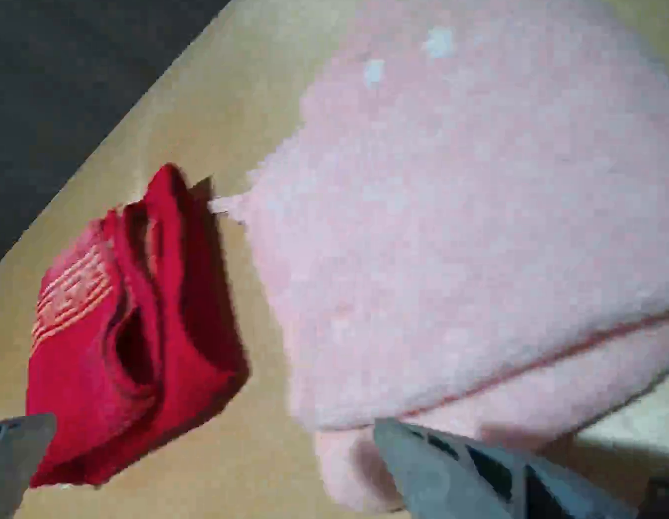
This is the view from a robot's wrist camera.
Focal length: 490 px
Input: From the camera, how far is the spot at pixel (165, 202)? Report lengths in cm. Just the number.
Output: 31.1
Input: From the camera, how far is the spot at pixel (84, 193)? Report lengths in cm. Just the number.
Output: 51.2
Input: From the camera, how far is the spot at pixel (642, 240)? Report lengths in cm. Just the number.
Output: 13.9
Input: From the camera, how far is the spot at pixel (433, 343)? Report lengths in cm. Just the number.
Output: 17.1
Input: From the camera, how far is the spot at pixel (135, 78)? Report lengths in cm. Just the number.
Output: 49.2
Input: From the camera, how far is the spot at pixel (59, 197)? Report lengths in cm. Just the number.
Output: 57.2
